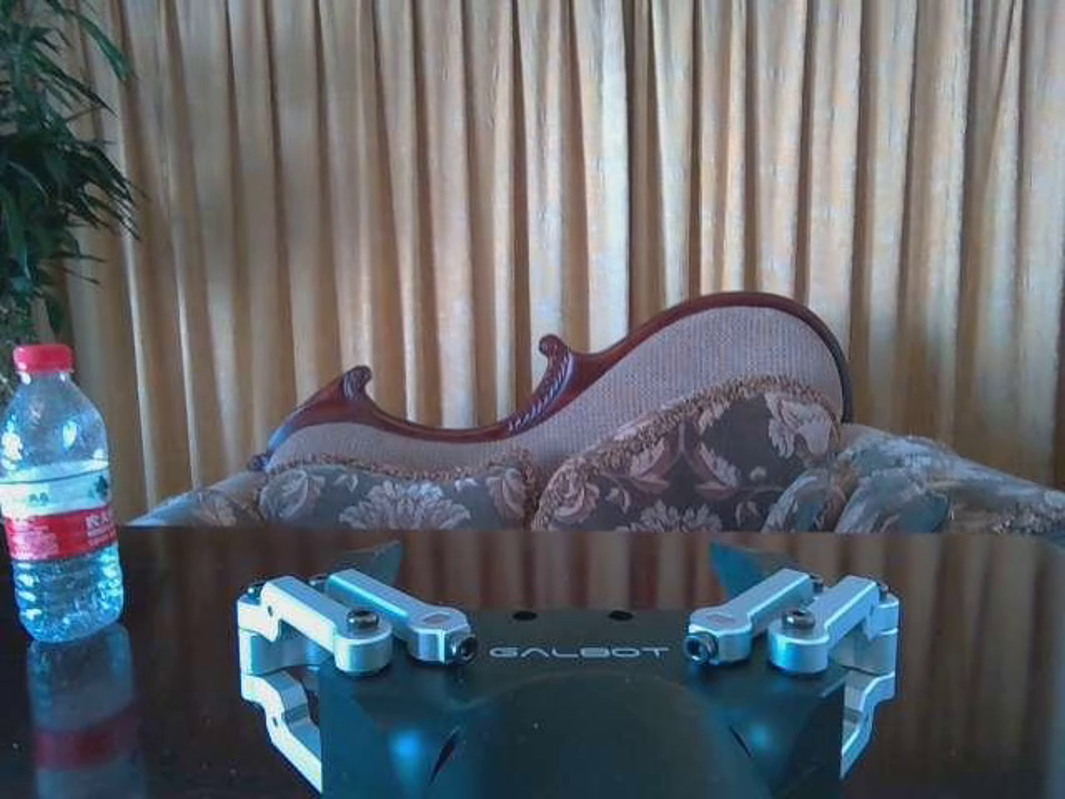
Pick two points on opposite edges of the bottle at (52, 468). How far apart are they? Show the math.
True size ≈ 20.9 cm
Edge pixels: (38, 344), (73, 642)
Size in the image = √((73 − 38)² + (642 − 344)²) = 300 px
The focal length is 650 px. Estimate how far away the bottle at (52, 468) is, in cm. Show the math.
Distance = focal length × true size ÷ size in the image = 650 × 20.9 ÷ 300 = 45.3 cm
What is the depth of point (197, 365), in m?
2.444
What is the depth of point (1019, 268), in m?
2.185
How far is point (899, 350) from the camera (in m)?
2.260
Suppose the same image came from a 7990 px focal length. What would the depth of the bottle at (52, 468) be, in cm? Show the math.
Distance = focal length × true size ÷ size in the image = 7990 × 20.9 ÷ 300 = 556.6 cm
